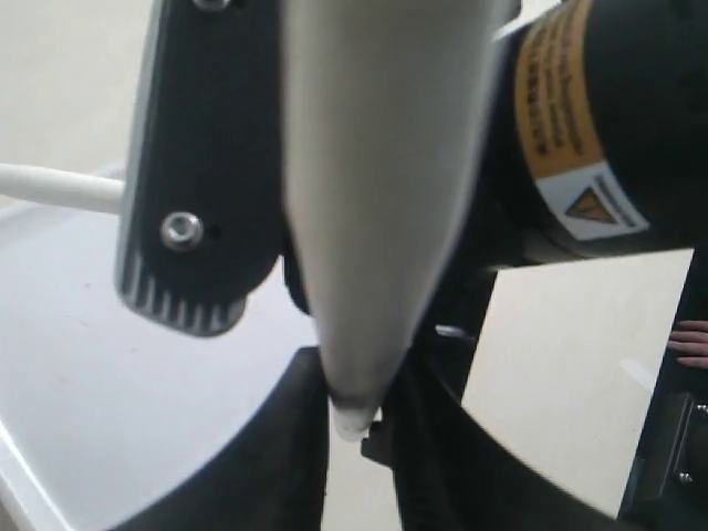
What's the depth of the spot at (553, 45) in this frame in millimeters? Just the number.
98
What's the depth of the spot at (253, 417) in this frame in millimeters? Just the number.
87
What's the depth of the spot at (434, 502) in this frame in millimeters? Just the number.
65
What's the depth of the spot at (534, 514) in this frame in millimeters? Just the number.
60
